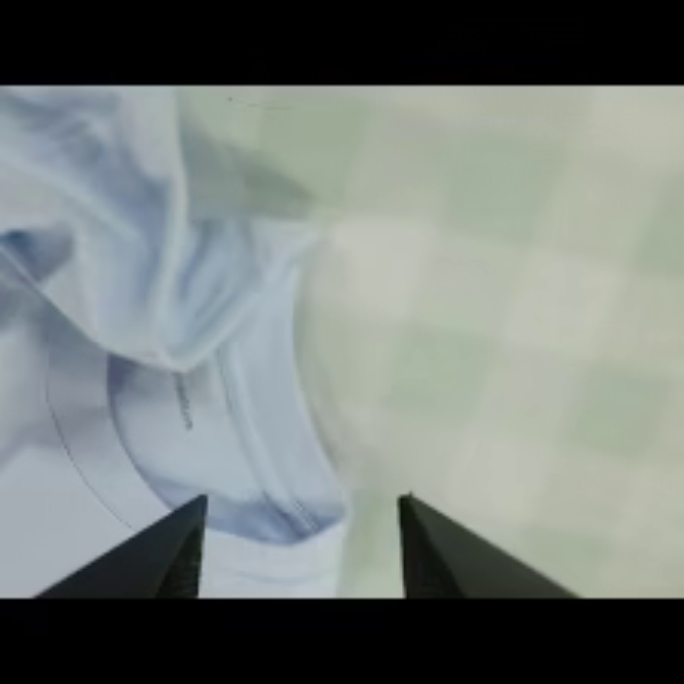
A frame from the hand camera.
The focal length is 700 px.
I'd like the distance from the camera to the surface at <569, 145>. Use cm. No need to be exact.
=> approximately 27 cm
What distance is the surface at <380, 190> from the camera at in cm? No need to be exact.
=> approximately 28 cm
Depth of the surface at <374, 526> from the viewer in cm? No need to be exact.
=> approximately 33 cm
